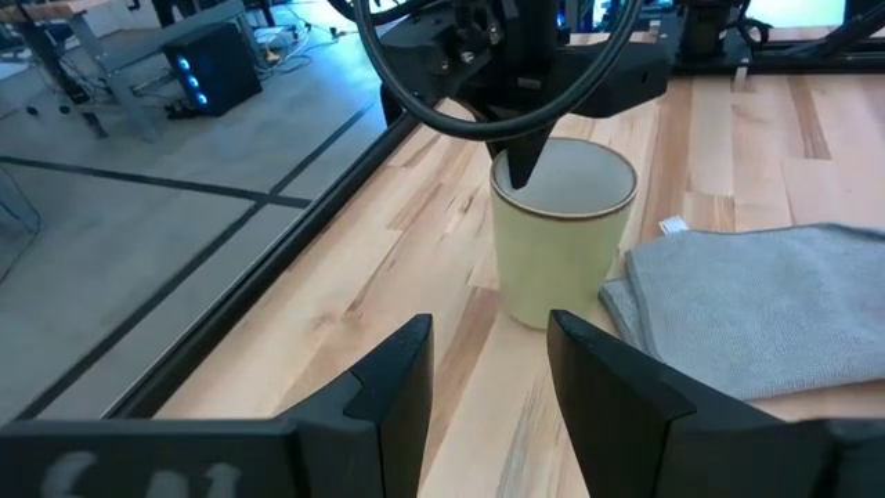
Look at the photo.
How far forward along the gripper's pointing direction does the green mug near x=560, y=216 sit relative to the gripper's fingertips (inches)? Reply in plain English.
Depth-wise, along the approach, the green mug near x=560, y=216 lies in front of the fingers by 6.2 in.
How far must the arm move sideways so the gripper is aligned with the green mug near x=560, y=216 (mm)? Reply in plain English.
Laterally, the green mug near x=560, y=216 lies away from the gripper tips by 56 mm to the right.
